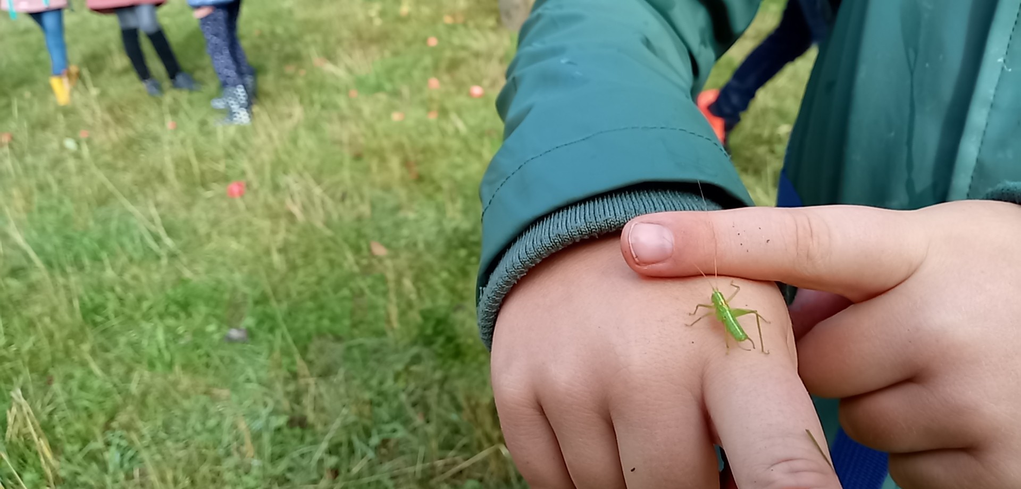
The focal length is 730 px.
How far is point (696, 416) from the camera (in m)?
0.148
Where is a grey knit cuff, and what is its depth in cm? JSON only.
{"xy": [569, 235], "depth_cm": 17.1}
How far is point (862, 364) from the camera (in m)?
0.162
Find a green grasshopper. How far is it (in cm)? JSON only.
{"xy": [728, 310], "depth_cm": 15.4}
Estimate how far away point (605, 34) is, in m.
0.215
